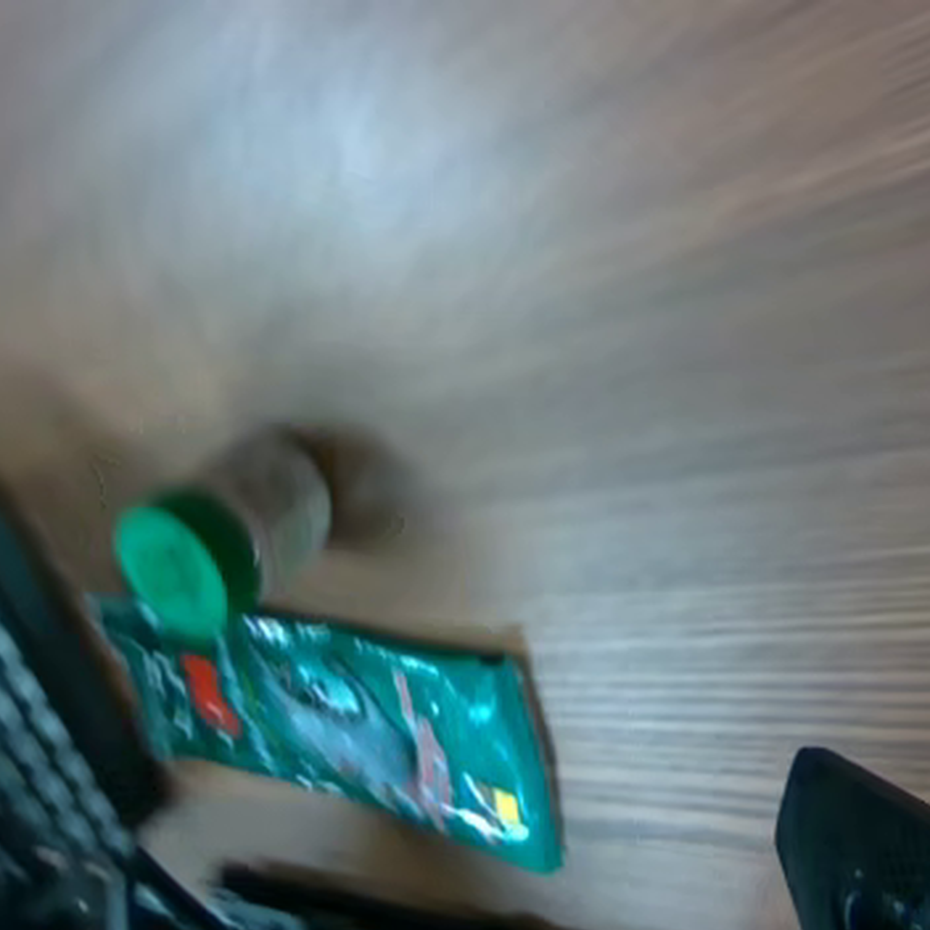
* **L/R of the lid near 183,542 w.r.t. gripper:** left
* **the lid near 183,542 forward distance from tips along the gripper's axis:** 24.0 cm
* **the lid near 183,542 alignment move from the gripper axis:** left 7.8 cm and down 10.3 cm
